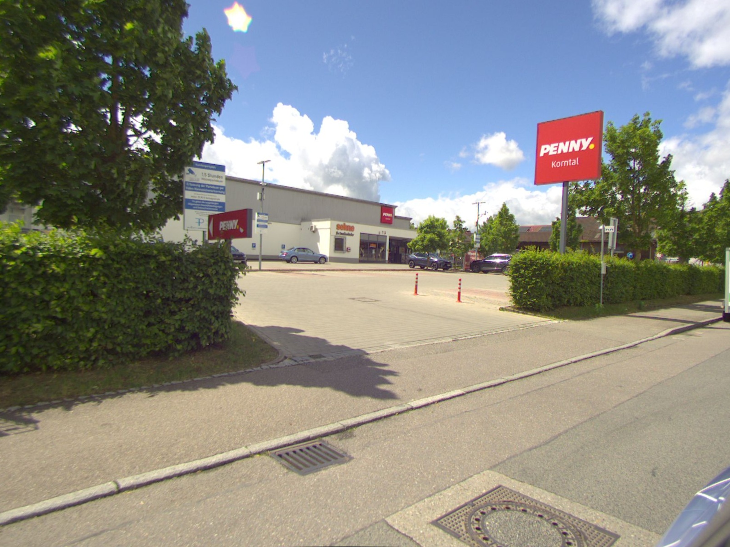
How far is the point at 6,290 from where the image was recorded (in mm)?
4703

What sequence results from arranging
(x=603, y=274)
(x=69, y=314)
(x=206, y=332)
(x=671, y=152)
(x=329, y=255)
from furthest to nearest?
(x=329, y=255) > (x=671, y=152) > (x=603, y=274) > (x=206, y=332) > (x=69, y=314)

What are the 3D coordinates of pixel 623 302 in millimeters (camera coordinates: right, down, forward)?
(9221, 1003, 16547)

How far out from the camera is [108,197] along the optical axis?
691 cm

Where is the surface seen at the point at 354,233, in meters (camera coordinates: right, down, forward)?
(-1.14, -4.08, 47.67)

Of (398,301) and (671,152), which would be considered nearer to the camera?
(398,301)

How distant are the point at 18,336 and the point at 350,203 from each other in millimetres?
50167

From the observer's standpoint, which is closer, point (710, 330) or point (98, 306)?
point (98, 306)

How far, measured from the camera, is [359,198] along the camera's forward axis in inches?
2151

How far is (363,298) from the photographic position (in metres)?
13.9

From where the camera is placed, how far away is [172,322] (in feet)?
19.9

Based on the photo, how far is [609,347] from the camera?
8.96 metres

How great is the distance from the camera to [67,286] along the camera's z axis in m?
5.07

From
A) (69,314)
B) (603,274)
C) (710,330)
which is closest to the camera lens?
(69,314)

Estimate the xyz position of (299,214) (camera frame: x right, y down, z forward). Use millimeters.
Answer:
(-7220, -6285, 49161)

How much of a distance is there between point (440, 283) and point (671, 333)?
10.9m

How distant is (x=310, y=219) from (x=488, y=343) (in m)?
40.8

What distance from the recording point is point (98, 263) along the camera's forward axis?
17.6 ft

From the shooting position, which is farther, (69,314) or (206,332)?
(206,332)

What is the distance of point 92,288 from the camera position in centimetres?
545

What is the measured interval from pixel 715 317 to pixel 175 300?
16.1 meters

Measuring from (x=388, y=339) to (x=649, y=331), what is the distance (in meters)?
6.98

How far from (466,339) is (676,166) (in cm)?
1542
